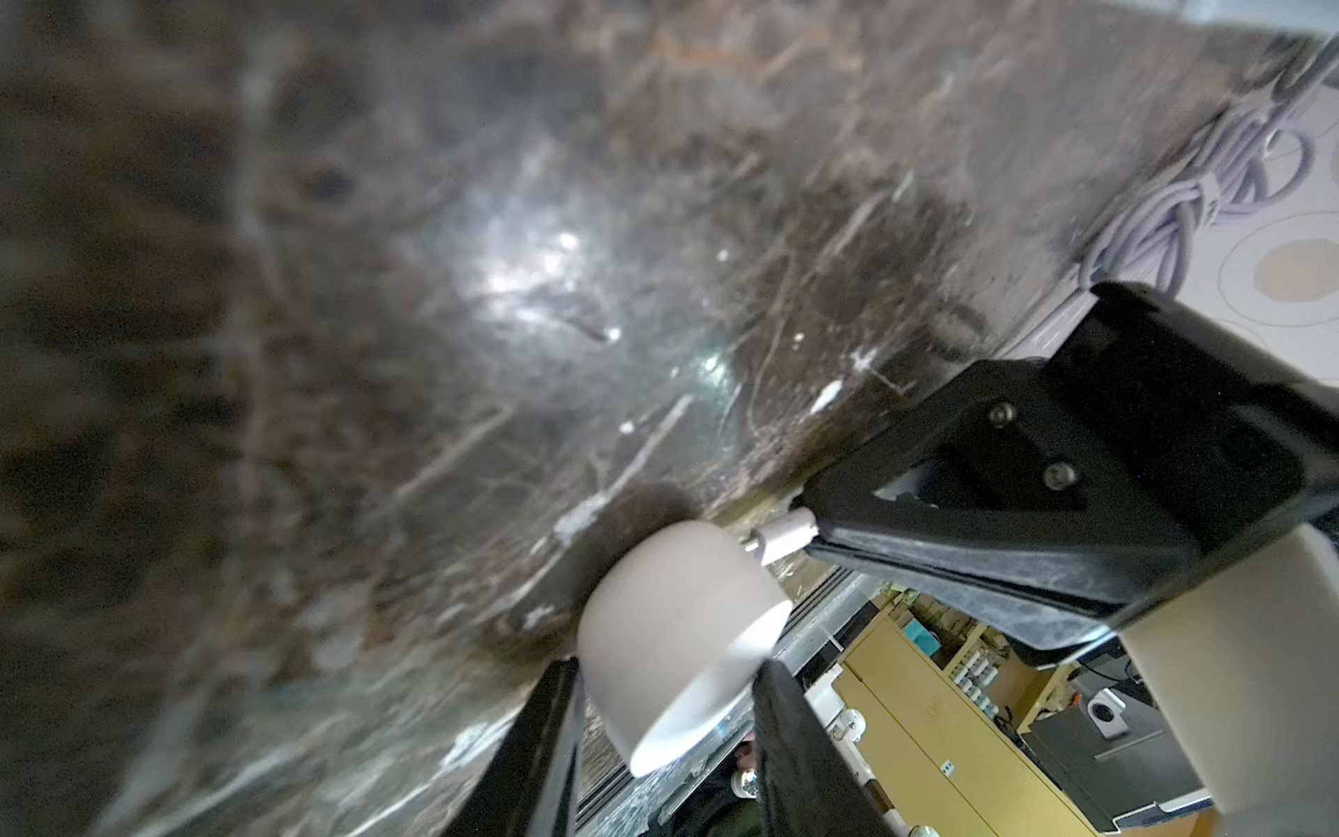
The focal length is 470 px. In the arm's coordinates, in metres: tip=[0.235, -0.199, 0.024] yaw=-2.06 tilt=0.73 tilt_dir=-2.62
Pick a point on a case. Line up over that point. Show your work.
Case: at (672, 639)
Spot straight below the gripper: (664, 683)
Gap right in the image ~ 0.001 m
Gap up in the image ~ 0.026 m
Image right, in the arm's axes = (cos(yaw), sin(yaw)) = (cos(-2.06), sin(-2.06)) = (-0.470, -0.883)
Image up, in the arm's axes = (-sin(yaw), cos(yaw)) = (0.883, -0.470)
Move = gap right * image right + gap up * image up = 0.001 * (-0.470, -0.883) + 0.026 * (0.883, -0.470) = (0.022, -0.013) m
Target = tip + move = (0.235, -0.199) + (0.022, -0.013) = (0.257, -0.212) m
Length of the move = sqrt(0.022**2 + (-0.013)**2) = 0.026 m
Lined up before moving (within 0.02 m)? 0.026 >= 0.02, so no
